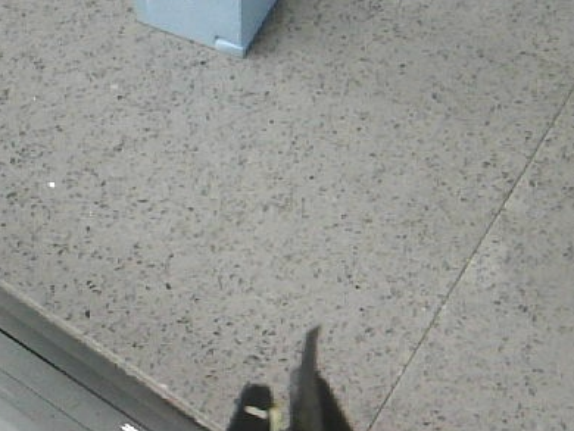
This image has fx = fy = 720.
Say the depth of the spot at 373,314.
30.7cm.
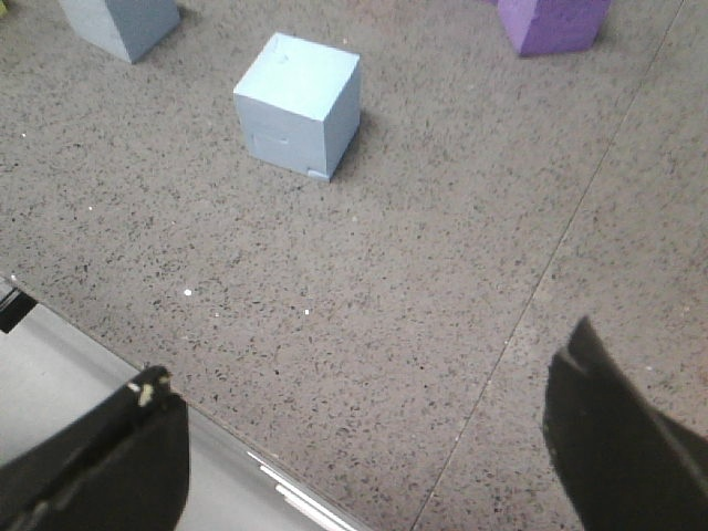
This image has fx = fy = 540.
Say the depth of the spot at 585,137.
39.4cm.
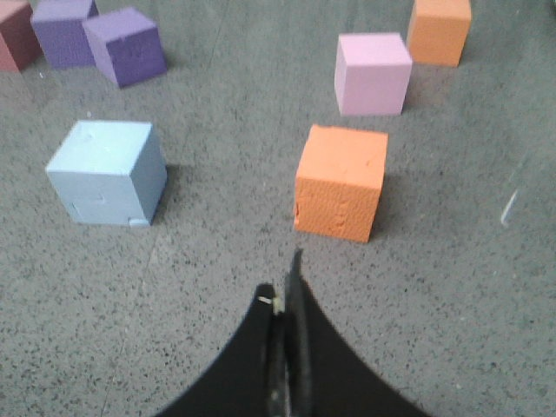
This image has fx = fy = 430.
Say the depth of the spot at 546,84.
47.8cm.
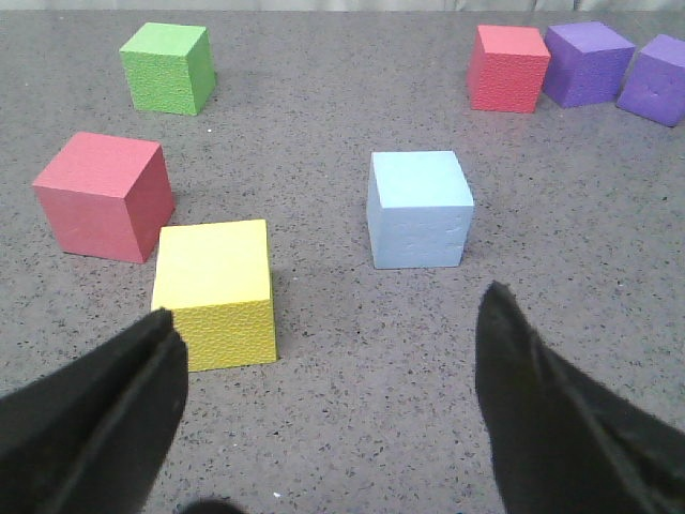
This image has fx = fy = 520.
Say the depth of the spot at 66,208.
33.8cm.
